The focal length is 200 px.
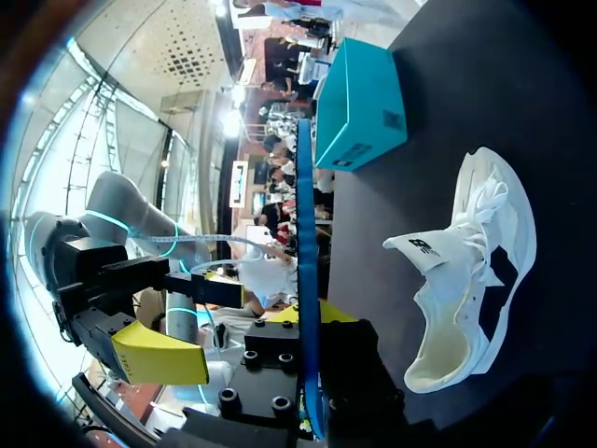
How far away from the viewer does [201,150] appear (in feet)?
17.234

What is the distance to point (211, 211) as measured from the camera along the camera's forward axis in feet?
20.507

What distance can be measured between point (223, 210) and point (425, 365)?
23.546 feet

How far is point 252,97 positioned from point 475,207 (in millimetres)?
6856

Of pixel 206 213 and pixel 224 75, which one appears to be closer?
pixel 224 75

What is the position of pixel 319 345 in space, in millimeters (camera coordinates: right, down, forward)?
(3, 48, 71)

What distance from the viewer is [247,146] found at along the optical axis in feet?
19.396

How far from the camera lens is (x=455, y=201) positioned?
184mm

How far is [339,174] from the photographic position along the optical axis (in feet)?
2.817

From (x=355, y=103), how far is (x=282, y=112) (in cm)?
442.1

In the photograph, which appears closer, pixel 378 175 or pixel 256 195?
pixel 378 175

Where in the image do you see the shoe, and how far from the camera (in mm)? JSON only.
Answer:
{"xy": [466, 271], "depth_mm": 119}

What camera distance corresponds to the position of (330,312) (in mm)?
93

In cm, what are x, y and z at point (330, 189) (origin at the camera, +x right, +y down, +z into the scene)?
(25.0, -54.1, 258.1)

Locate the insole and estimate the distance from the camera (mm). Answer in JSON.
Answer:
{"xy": [307, 271], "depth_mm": 76}

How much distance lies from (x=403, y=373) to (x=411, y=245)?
0.373m

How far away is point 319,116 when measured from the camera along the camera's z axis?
67.5 cm

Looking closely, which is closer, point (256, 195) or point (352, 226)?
point (352, 226)

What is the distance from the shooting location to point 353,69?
32.2 centimetres
